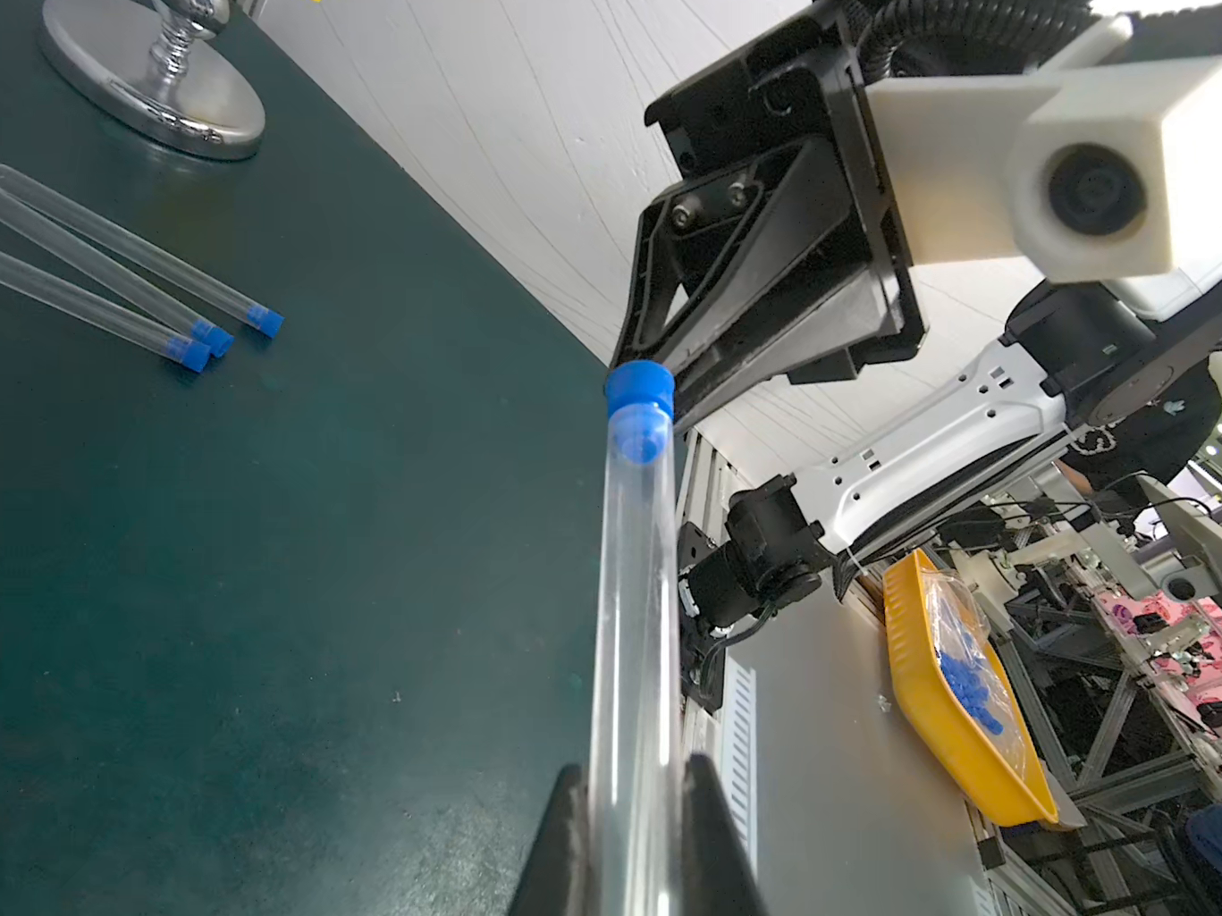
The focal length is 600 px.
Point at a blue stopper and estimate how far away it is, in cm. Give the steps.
Location: (642, 382)
Edges: (605, 386), (673, 390)
Apparent size = √((673 - 605)² + (390 - 386)²) = 68 px
Real size ≈ 1.8 cm
Depth = focal length × real size / apparent size = 600 × 1.8 / 68 = 15.9 cm
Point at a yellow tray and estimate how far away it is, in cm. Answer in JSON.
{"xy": [1011, 800], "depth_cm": 71.2}
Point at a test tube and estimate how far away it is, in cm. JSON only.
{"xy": [46, 200], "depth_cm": 36.0}
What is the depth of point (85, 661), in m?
0.253
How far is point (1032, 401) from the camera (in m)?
0.442
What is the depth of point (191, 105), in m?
0.478
